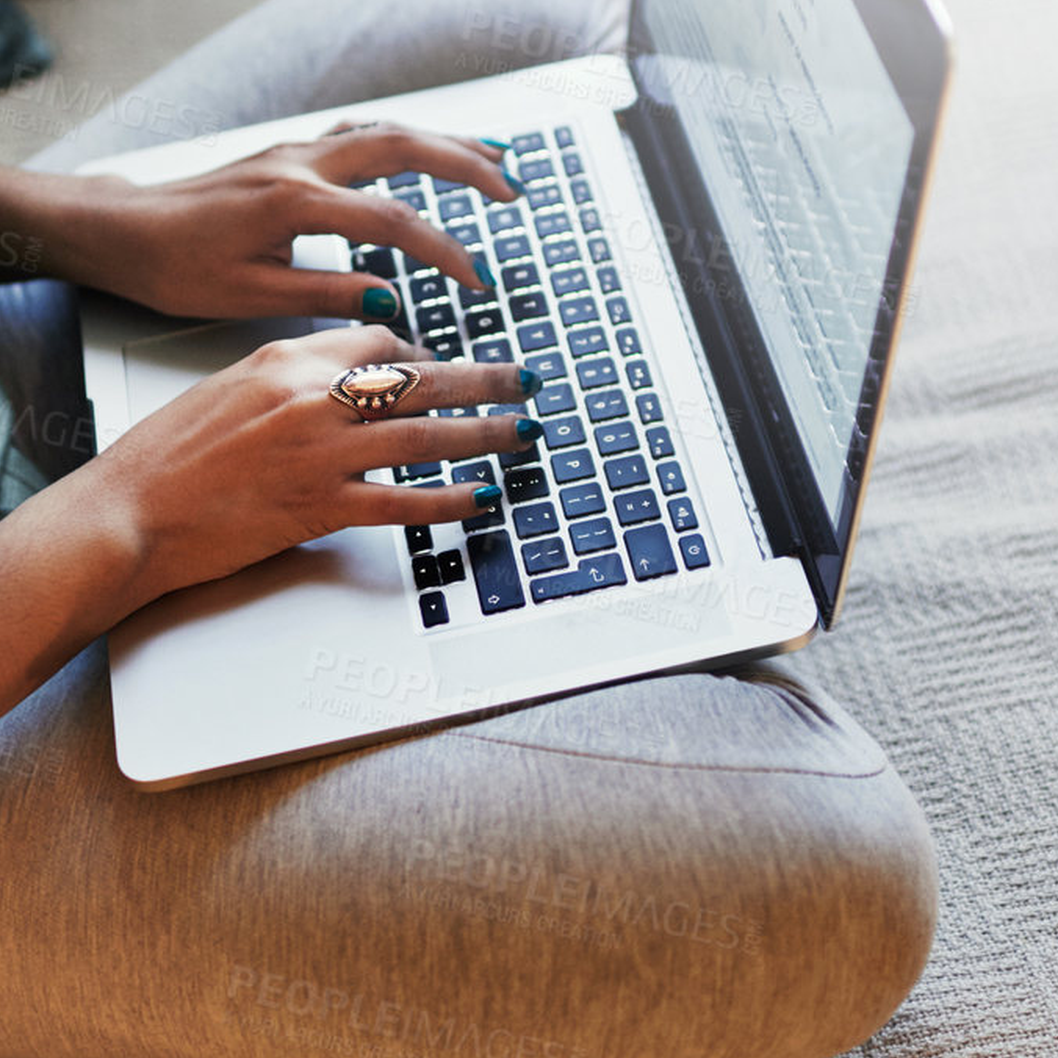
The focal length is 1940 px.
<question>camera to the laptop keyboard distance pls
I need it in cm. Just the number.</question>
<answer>64.2</answer>
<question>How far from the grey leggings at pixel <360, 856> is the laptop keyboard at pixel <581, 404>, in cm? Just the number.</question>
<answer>17.2</answer>
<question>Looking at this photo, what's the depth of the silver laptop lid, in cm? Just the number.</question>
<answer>61.0</answer>
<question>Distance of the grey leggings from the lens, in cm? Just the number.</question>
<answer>54.5</answer>
